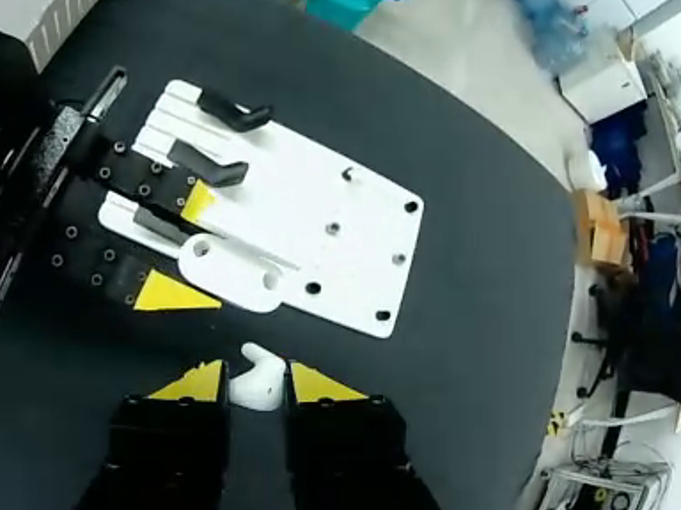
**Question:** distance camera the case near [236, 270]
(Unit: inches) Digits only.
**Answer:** 6.3

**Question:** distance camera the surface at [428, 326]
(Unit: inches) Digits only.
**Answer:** 16.1

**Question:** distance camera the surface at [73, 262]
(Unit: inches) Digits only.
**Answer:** 5.0

